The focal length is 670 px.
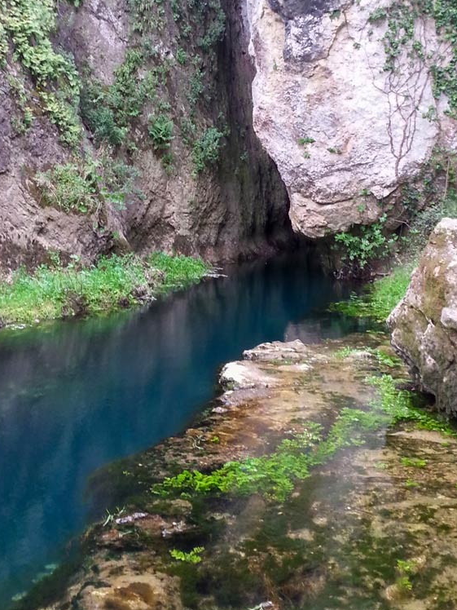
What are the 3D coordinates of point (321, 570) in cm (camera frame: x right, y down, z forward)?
(57, 161, 425)

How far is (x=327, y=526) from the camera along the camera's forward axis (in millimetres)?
4778

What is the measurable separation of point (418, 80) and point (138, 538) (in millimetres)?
12376

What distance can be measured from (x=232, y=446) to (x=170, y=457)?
59 centimetres

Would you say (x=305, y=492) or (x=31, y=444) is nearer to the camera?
(x=305, y=492)

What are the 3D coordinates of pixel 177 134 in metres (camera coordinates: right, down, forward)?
(-1.51, -5.00, 19.19)

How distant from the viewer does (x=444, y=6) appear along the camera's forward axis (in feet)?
45.0

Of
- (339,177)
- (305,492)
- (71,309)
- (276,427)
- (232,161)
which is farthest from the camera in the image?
(232,161)

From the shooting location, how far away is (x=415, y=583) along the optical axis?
3990 millimetres

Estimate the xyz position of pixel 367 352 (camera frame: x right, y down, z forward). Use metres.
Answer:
(1.96, 0.66, 9.46)

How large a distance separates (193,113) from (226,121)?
5.73ft

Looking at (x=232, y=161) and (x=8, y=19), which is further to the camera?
(x=232, y=161)

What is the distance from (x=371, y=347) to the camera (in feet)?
32.2

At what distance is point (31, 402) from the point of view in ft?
27.7

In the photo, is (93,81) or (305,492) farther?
(93,81)

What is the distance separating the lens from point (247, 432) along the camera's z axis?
6.76m

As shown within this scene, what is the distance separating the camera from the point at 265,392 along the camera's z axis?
7.90m

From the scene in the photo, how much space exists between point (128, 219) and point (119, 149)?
1893mm

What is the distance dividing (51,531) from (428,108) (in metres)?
12.1

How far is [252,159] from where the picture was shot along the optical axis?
76.2 ft

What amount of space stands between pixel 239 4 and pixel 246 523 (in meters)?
19.8

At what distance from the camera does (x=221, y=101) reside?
2120cm

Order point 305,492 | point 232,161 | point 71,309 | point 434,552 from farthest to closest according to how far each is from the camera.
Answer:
point 232,161
point 71,309
point 305,492
point 434,552
